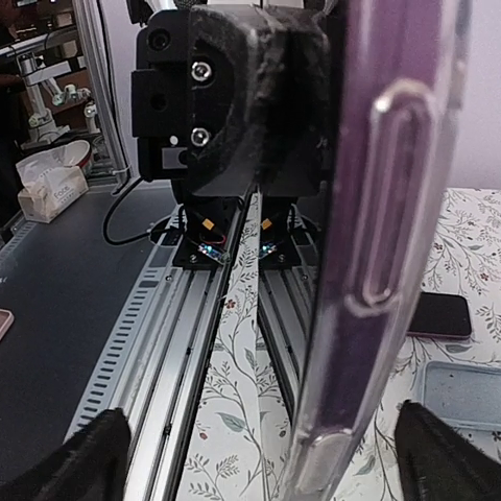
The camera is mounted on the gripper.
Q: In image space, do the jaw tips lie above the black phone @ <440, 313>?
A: no
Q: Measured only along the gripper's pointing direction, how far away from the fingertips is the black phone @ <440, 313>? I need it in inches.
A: 10.1
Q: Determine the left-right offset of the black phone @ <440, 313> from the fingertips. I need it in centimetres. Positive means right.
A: 22.5
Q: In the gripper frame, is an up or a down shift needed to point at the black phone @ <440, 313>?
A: down
